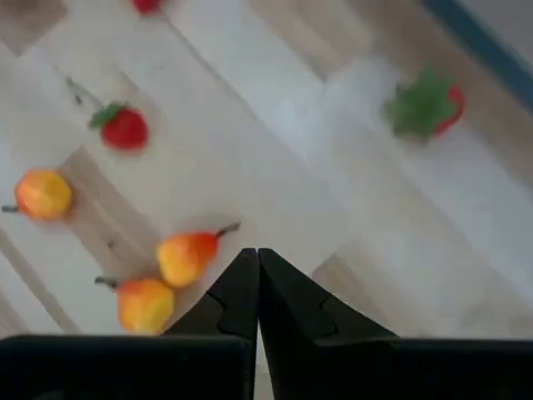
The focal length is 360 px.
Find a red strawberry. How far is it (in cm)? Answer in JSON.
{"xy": [118, 120], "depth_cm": 21.0}
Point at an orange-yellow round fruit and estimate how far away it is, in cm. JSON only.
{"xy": [43, 193], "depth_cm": 20.1}
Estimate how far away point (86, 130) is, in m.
0.23
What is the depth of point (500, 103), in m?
0.21
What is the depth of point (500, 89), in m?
0.21
